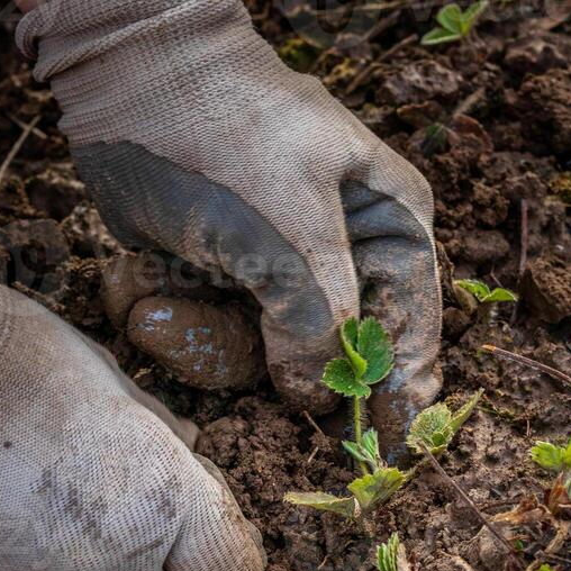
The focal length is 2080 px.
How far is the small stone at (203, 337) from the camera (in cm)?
61.1
